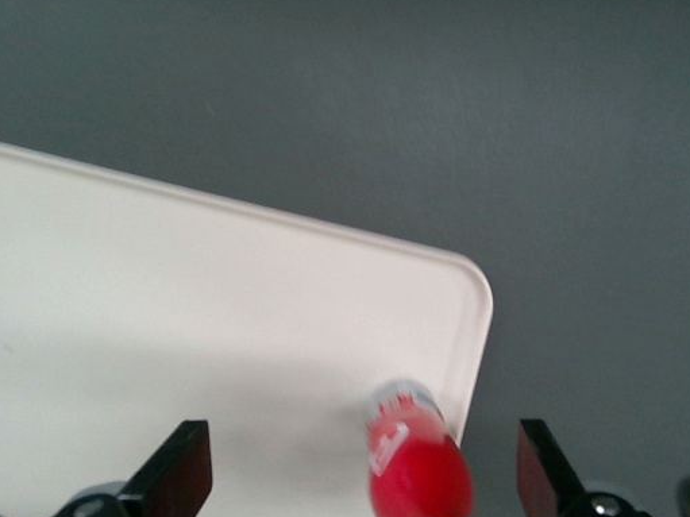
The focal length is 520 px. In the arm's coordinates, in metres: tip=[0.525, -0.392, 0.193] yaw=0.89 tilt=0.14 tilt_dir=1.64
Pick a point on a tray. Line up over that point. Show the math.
Tray: pixel (157, 292)
Where the gripper would land: (349, 320)
Offset right in the picture ~ -0.124 m
Offset up in the picture ~ 0.022 m
Picture right, in the arm's axes = (cos(yaw), sin(yaw)) = (cos(0.89), sin(0.89)) = (0.629, 0.777)
Picture up, in the arm's axes = (-sin(yaw), cos(yaw)) = (-0.777, 0.629)
Move = offset right * picture right + offset up * picture up = -0.124 * (0.629, 0.777) + 0.022 * (-0.777, 0.629) = (-0.095, -0.083) m
Target = tip + move = (0.525, -0.392) + (-0.095, -0.083) = (0.430, -0.475) m
Length of the move = sqrt((-0.095)**2 + (-0.083)**2) = 0.126 m
Already lined up (within 0.02 m)? 0.126 >= 0.02, so no
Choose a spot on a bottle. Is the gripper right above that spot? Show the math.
Bottle: pixel (419, 473)
Where the gripper would land: (349, 320)
Offset right in the picture ~ 0.028 m
Offset up in the picture ~ -0.047 m
Picture right, in the arm's axes = (cos(yaw), sin(yaw)) = (cos(0.89), sin(0.89)) = (0.629, 0.777)
Picture up, in the arm's axes = (-sin(yaw), cos(yaw)) = (-0.777, 0.629)
Move = offset right * picture right + offset up * picture up = 0.028 * (0.629, 0.777) + (-0.047) * (-0.777, 0.629) = (0.054, -0.008) m
Target = tip + move = (0.525, -0.392) + (0.054, -0.008) = (0.579, -0.400) m
Length of the move = sqrt(0.054**2 + (-0.008)**2) = 0.055 m
Lined up (within 0.02 m)? 0.055 >= 0.02, so no
